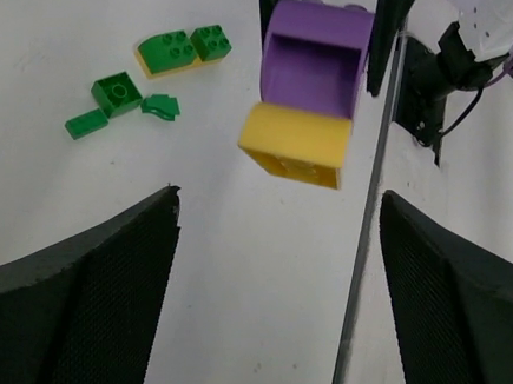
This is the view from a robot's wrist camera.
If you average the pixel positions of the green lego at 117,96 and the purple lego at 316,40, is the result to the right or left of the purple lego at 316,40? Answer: left
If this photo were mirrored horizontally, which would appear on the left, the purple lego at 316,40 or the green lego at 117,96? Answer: the purple lego
